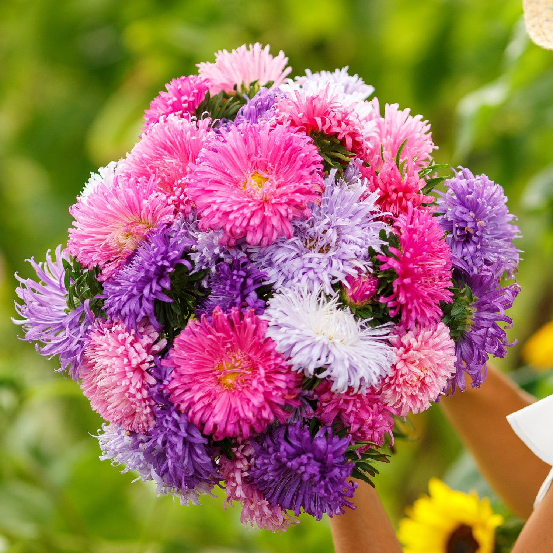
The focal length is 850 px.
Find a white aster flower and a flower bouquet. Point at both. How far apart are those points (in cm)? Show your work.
White aster flower: pixel (328, 339), depth ~ 53.1 cm
Flower bouquet: pixel (271, 287), depth ~ 55.2 cm
Difference across the image ~ 4.8 cm
Depth difference = 55.2 - 53.1 = 2.1 cm
Straight-line distance = sqrt(difference across the image**2 + depth difference**2) = sqrt(4.8**2 + 2.1**2) = 5.2 cm
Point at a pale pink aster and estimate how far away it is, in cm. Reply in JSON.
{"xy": [256, 182], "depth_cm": 55.3}
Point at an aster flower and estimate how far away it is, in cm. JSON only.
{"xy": [325, 240], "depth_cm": 55.2}
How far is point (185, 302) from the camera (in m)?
0.567
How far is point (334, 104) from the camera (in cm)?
57.4
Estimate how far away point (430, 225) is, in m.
0.563
